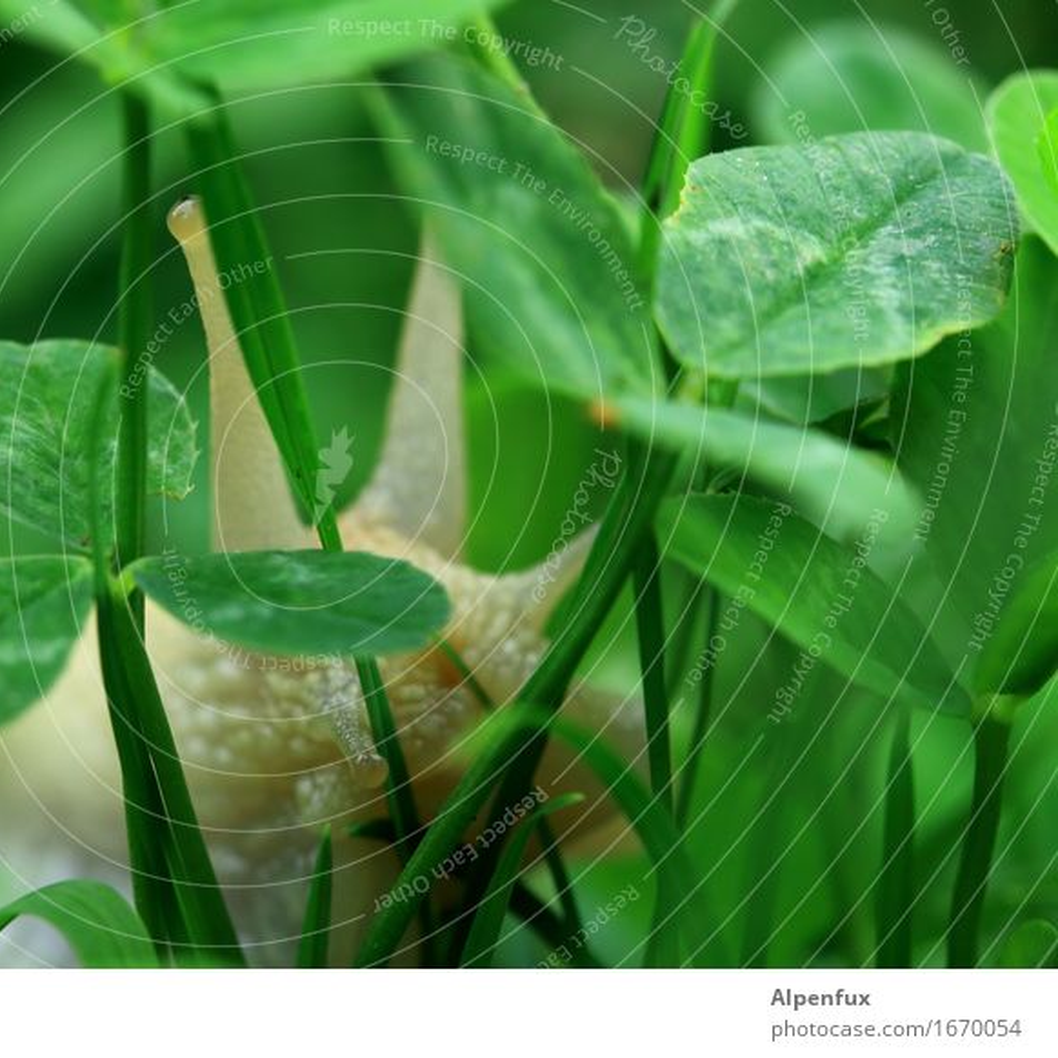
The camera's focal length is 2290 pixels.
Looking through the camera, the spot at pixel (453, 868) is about 124 mm away.
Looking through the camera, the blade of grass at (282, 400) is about 119 mm away.
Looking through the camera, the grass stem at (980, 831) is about 130 mm away.
